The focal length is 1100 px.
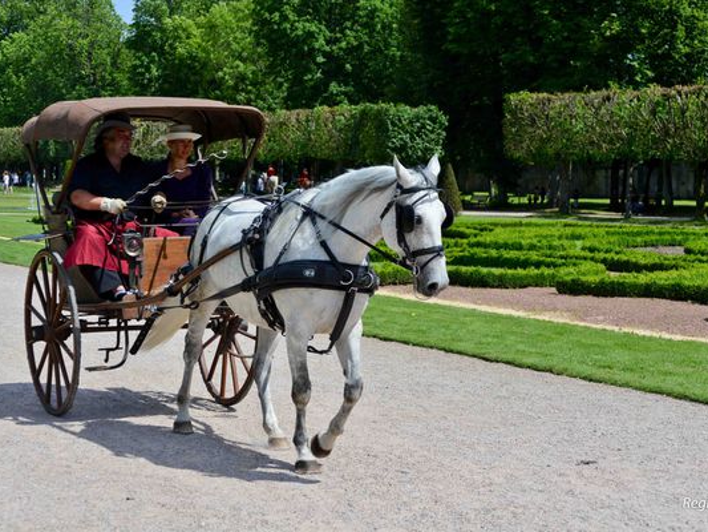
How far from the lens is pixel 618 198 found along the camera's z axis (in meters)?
55.9

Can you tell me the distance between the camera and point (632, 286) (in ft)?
59.3

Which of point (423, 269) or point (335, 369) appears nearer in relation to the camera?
point (423, 269)

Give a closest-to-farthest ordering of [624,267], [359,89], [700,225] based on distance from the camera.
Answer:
[624,267] → [700,225] → [359,89]

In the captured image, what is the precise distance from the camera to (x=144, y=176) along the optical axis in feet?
33.1

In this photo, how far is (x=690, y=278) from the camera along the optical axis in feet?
59.3

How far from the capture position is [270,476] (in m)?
7.44

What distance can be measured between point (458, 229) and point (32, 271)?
2114 centimetres

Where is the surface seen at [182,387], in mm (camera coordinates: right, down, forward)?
(-1376, 976, 8887)

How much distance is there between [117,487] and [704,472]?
3.88 m

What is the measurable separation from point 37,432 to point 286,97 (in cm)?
6317

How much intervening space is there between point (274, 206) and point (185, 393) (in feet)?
5.69

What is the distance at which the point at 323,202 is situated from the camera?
7.82 m

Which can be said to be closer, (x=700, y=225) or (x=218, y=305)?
(x=218, y=305)

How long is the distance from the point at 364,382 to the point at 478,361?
187 centimetres

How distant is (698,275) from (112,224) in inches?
467

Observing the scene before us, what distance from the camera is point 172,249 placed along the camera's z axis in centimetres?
969

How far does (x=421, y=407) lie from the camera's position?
9.56m

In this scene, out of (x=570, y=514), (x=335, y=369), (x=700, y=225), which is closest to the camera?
(x=570, y=514)

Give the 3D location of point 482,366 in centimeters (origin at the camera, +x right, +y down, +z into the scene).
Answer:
(138, 107, 1177)

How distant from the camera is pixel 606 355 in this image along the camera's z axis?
12.3m

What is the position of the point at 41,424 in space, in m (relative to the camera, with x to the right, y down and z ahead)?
(-2.51, 1.28, 8.93)

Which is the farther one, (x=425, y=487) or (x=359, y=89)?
(x=359, y=89)
